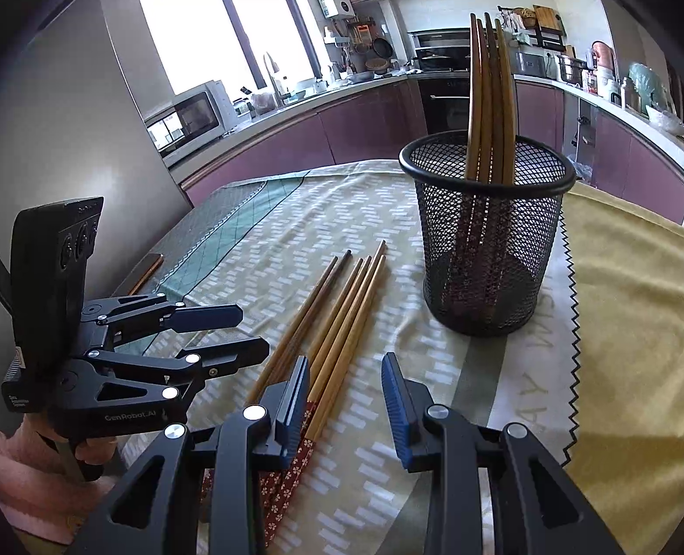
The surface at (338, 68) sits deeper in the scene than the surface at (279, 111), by 82 cm.
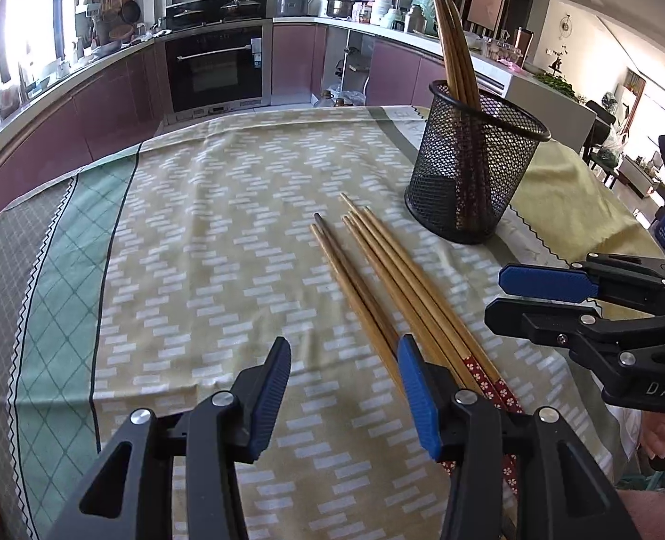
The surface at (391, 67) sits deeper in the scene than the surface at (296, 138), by 72 cm.
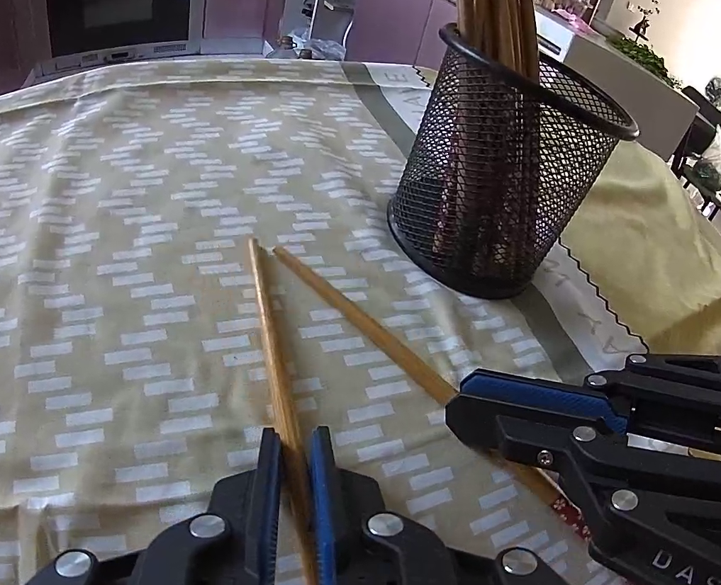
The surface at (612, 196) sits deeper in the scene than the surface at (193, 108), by 8 cm.
